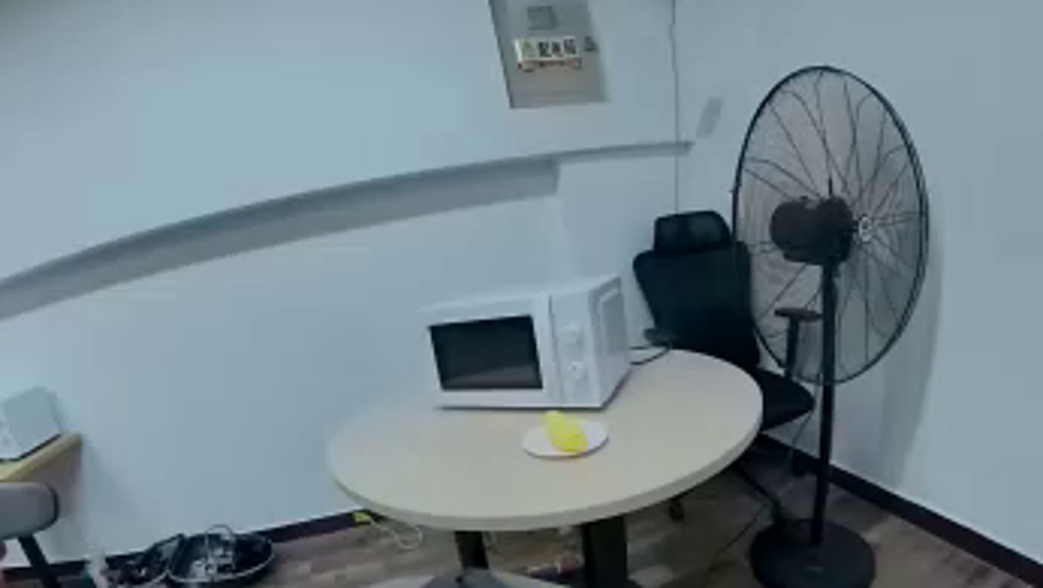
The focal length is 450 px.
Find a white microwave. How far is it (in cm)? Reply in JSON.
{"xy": [550, 345], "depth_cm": 91.7}
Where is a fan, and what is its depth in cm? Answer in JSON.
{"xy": [833, 206], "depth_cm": 91.4}
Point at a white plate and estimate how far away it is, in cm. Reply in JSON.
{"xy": [538, 441], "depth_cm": 82.7}
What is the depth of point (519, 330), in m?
0.959
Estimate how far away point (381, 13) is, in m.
1.560
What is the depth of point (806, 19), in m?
1.132
